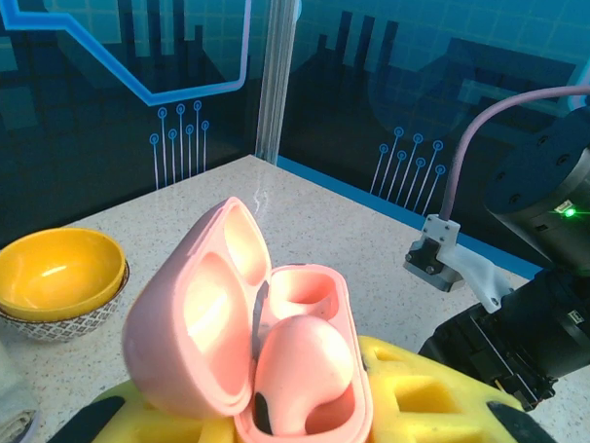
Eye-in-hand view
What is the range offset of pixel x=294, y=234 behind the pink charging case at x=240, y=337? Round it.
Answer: 52 cm
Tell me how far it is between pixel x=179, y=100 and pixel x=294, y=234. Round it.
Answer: 29 cm
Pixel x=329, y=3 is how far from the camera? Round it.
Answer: 66 cm
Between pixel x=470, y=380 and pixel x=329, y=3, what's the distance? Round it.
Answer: 72 cm
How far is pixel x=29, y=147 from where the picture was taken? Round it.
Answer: 45 cm
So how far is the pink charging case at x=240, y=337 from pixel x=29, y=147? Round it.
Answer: 51 cm
